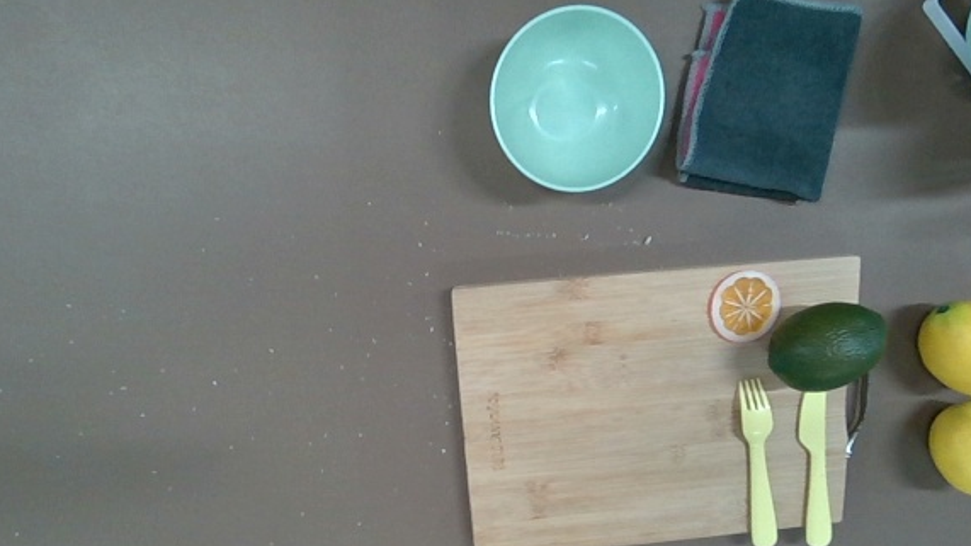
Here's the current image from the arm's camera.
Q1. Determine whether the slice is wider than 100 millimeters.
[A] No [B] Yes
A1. [A]

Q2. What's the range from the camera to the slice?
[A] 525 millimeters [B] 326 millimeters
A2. [A]

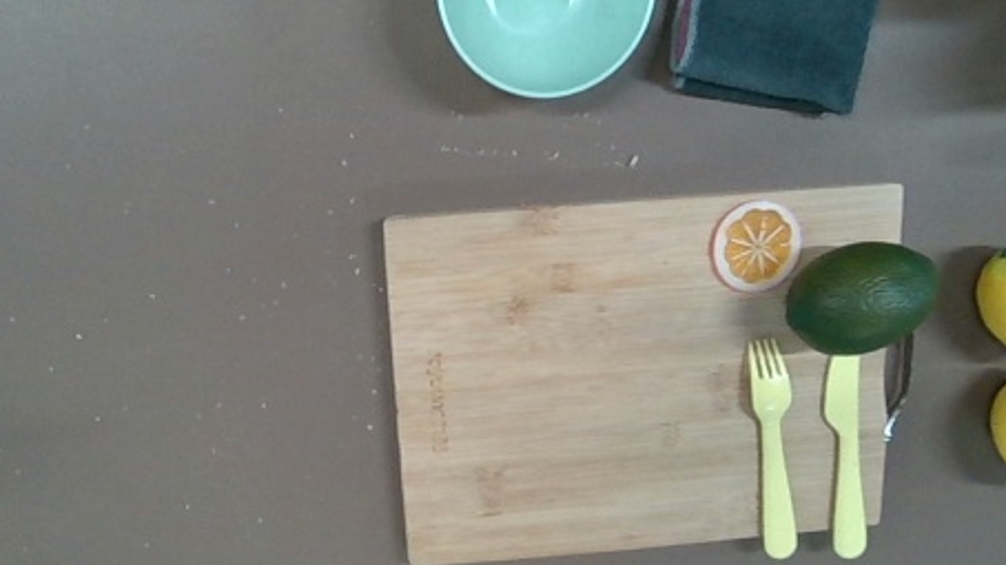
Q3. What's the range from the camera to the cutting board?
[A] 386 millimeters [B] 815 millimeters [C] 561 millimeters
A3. [C]

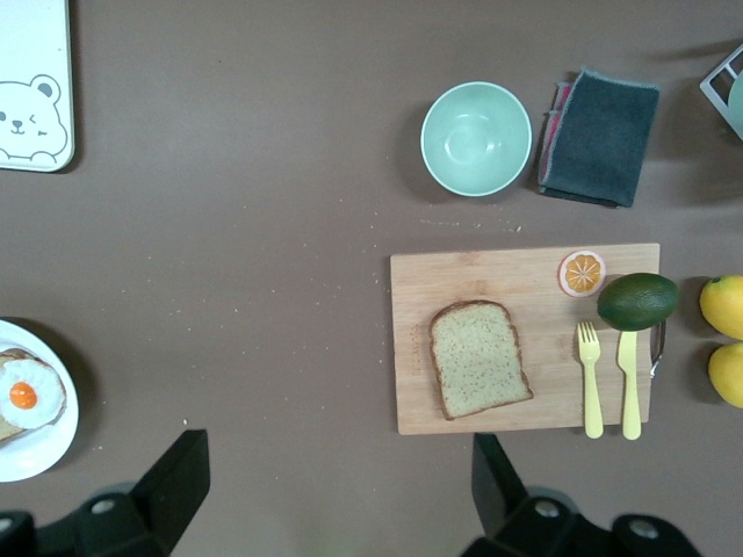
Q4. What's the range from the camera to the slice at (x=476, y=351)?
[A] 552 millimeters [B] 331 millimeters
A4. [A]

